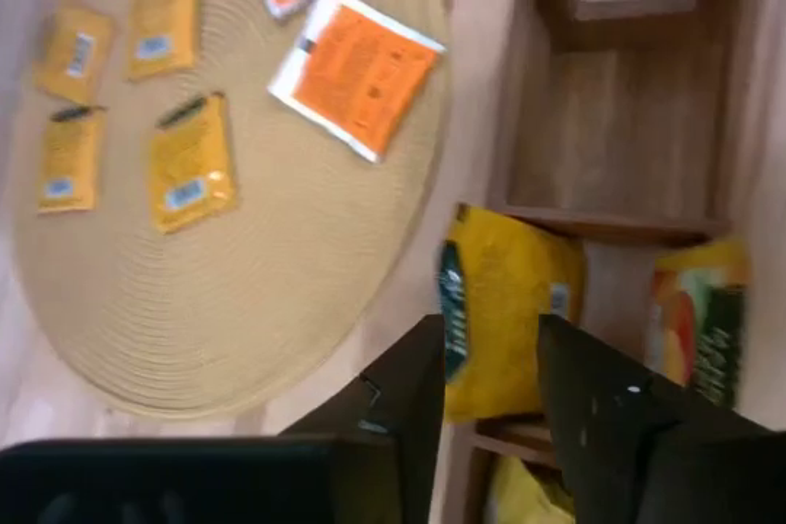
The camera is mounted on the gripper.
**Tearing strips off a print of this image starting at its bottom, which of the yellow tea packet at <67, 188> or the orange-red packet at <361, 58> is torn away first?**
the yellow tea packet

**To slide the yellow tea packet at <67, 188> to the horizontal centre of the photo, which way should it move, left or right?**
right

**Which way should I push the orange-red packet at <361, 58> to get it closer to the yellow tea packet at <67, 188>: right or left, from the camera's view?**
left

